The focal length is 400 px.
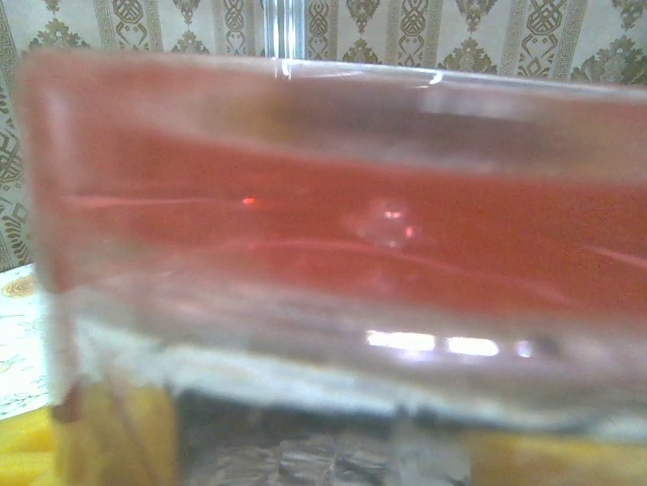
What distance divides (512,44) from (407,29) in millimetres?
122

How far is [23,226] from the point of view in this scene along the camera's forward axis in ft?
1.210

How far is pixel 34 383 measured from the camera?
0.220 meters

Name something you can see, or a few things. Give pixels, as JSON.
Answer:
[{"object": "pink cup", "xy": [334, 203]}]

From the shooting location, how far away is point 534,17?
0.391m

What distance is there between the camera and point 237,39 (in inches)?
20.17

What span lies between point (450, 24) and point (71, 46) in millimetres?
389

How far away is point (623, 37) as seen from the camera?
0.358 metres

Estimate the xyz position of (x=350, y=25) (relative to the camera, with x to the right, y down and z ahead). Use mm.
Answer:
(30, -282, 507)

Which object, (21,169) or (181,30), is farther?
(181,30)

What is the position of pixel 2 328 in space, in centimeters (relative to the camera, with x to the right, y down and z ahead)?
(-21.9, 5.7, 26.3)

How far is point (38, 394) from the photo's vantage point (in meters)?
0.212

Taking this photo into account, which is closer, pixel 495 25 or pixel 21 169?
pixel 21 169

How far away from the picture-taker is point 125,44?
15.84 inches

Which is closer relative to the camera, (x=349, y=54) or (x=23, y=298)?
(x=23, y=298)

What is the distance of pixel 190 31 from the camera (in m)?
0.457

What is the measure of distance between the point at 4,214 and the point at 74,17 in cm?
19.1

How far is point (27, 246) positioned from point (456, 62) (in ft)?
1.606
